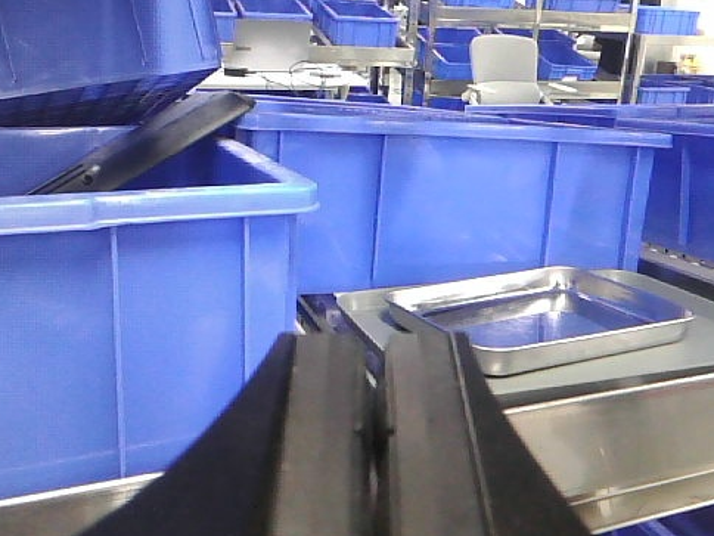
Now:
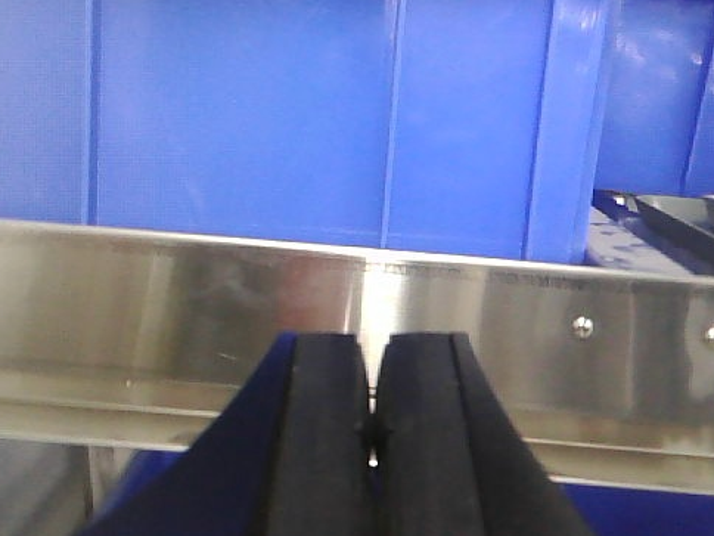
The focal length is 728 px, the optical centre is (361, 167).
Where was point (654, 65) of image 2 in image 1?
[336, 189]
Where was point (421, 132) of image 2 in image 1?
[145, 363]
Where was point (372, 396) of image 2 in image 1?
on the gripper
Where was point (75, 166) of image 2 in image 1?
out of view
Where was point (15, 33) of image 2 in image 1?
out of view
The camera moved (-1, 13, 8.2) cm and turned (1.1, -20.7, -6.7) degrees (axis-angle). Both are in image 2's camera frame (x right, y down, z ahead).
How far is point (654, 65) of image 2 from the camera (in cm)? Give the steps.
Match in image 1: (336, 189)
Lens distortion: small
Corrected for the turn = (336, 189) rotated by (-1.1, 20.7, 6.7) degrees = (604, 218)
Disparity in y = 218 - 65 = 153 px
Pixels from centre = 218 - 167 = 51 px
Depth = (focal length × move down - pixels from centre × move ahead) / disparity = (728 × 13 - 51 × 8.2) / 153 = (9464 - 418.2) / 153 = 9045.8 / 153 = 59.1 cm
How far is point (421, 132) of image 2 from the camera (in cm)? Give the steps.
Match in image 1: (145, 363)
Lens distortion: small
Corrected for the turn = (145, 363) rotated by (-1.1, 20.7, 6.7) degrees = (392, 359)
Disparity in y = 359 - 132 = 227 px
Pixels from centre = 359 - 167 = 192 px
Depth = (focal length × move down - pixels from centre × move ahead) / disparity = (728 × 13 - 192 × 8.2) / 227 = (9464 - 1574.4) / 227 = 7889.6 / 227 = 34.8 cm
